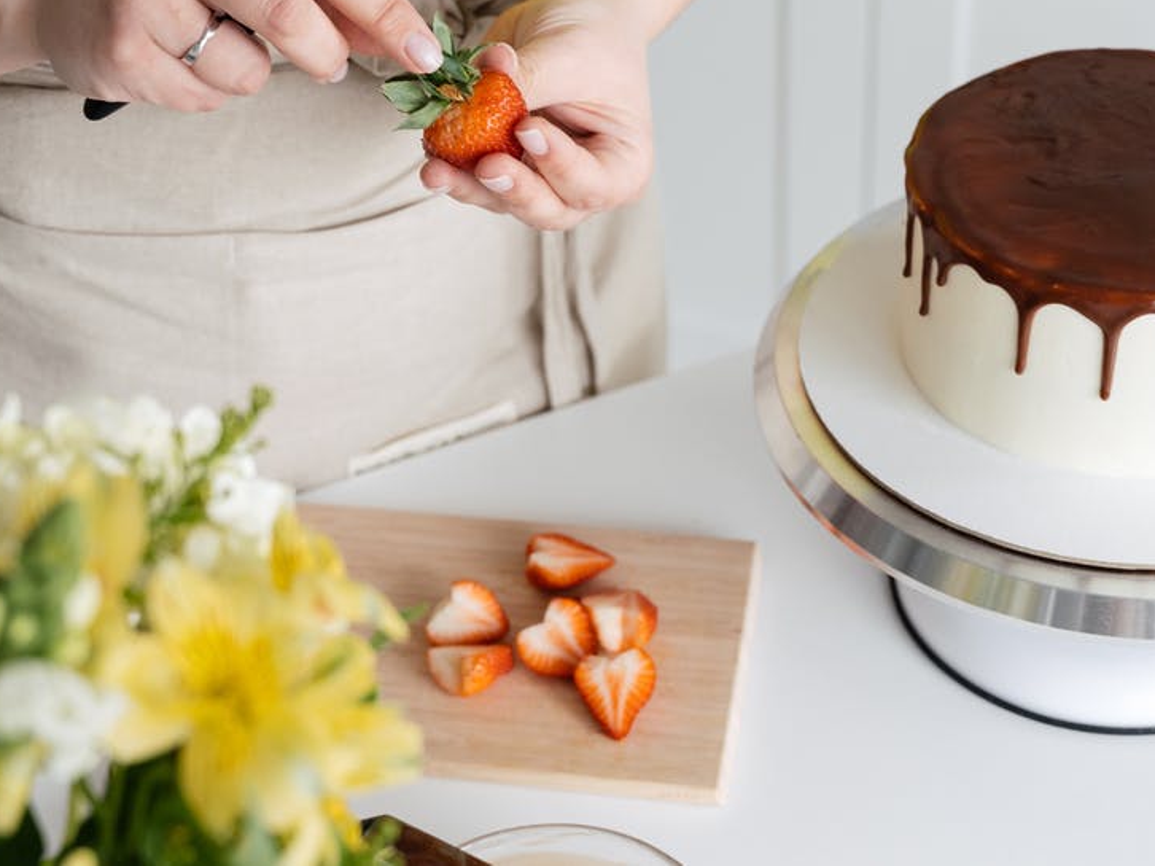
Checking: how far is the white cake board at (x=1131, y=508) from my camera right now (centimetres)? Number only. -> 101.9
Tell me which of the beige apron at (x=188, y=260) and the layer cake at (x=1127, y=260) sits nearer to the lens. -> layer cake
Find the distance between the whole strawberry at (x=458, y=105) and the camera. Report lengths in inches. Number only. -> 42.7
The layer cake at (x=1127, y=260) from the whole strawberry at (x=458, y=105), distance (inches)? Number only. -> 10.6
